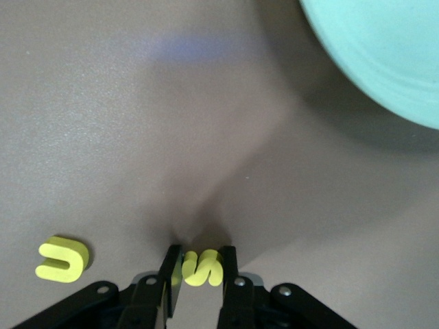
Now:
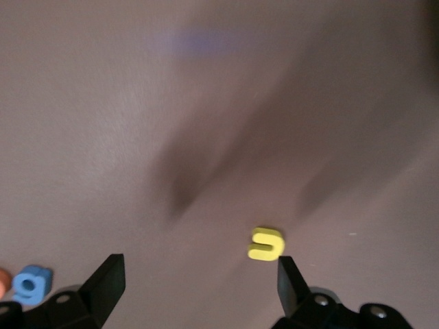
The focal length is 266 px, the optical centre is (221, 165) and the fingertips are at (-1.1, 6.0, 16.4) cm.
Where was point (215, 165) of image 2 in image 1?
out of view
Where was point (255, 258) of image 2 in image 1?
[45, 277]
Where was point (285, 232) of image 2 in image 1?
[91, 245]
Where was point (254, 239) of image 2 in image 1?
[41, 252]
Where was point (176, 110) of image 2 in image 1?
out of view
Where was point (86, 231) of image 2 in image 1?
out of view
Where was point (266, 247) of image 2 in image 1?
[59, 264]
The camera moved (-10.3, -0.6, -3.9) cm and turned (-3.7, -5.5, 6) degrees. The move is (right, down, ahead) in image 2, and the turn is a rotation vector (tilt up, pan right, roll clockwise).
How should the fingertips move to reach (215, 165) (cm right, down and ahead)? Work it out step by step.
Match in image 1: out of view, so can't triangulate
Depth by eye: about 18.0 cm
Right of the camera = (x - centre x) * depth / focal length = (215 - 221) * 18.0 / 266 = -0.4 cm
Down from the camera = (y - centre y) * depth / focal length = (165 - 165) * 18.0 / 266 = 0.0 cm
From the fingertips = (right, down, depth) - fingertips = (-0.4, 0.0, 18.0) - (-1.1, 6.0, 16.4) = (0.7, -6.0, 1.6) cm
Would the fingertips close on that exact spot? no
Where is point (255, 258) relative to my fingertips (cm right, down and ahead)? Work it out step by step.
Match in image 1: (45, 277)
Lens distortion: small
Corrected for the turn = (45, 277) rotated by (3.7, 5.5, -6) degrees = (94, 267)
Shift in x = 94 - 255 = -161 px
Pixels from centre = 94 - 221 = -127 px
Depth = (focal length * move right - pixels from centre * move ahead) / shift = (266 * (-10.3) - (-127) * (-3.9)) / (-161) = (-2739.8 - 495.3) / (-161) = -3235.1 / (-161) = 20.1 cm
Right of the camera = (x - centre x) * depth / focal length = (255 - 221) * 20.1 / 266 = 2.6 cm
Down from the camera = (y - centre y) * depth / focal length = (258 - 165) * 20.1 / 266 = 7.0 cm
From the fingertips = (right, down, depth) - fingertips = (2.6, 7.0, 20.1) - (-1.1, 6.0, 16.4) = (3.7, 1.0, 3.7) cm
Would the fingertips close on that exact spot? no
